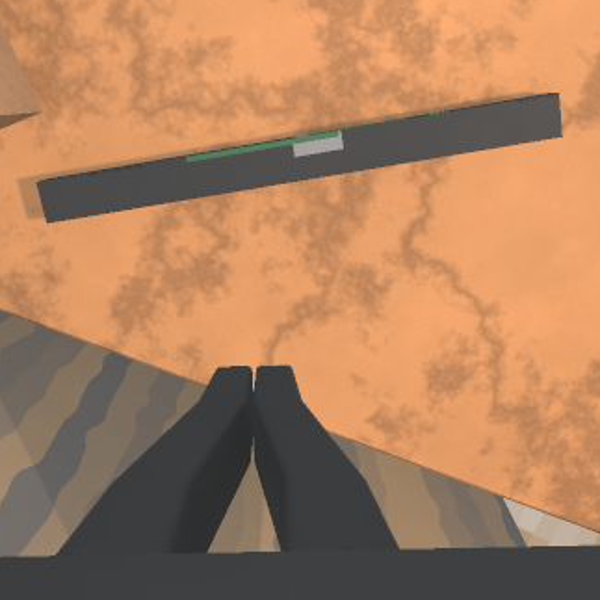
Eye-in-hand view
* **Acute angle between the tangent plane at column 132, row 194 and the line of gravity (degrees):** 90
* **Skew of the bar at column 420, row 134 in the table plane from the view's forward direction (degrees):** 81
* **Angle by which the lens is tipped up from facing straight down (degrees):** 17
